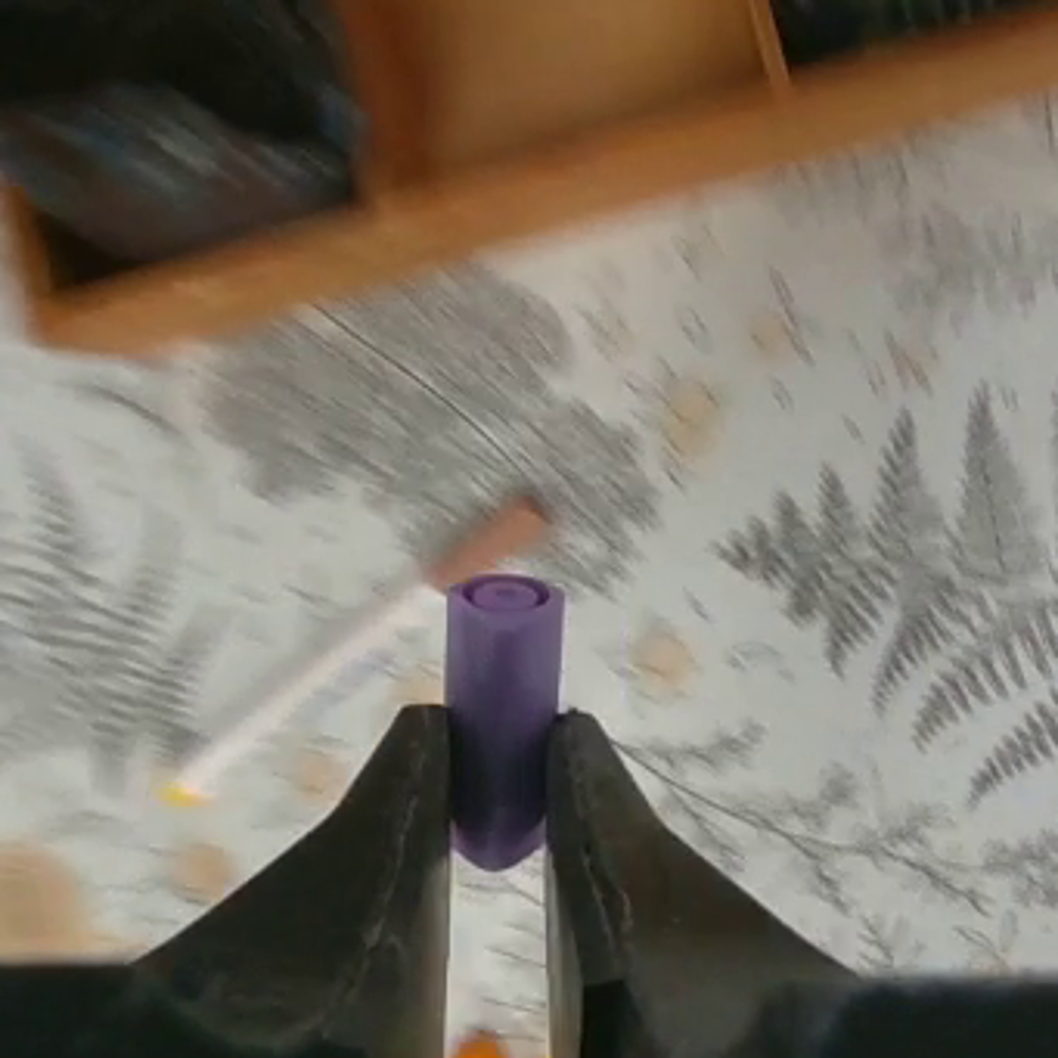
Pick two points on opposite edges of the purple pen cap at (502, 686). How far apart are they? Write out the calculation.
Physical size ~ 3.1 cm
Edges: (495, 867), (507, 576)
Apparent size = sqrt((507 - 495)**2 + (867 - 576)**2) = 291 px
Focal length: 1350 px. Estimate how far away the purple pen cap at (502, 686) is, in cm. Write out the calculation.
Depth = focal length * physical size / apparent size = 1350 * 3.1 / 291 = 14.4 cm
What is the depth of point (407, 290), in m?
0.329
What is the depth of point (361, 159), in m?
0.272
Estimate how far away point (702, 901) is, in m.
0.090
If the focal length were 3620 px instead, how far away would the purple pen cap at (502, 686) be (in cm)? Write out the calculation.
Depth = focal length * physical size / apparent size = 3620 * 3.1 / 291 = 38.6 cm
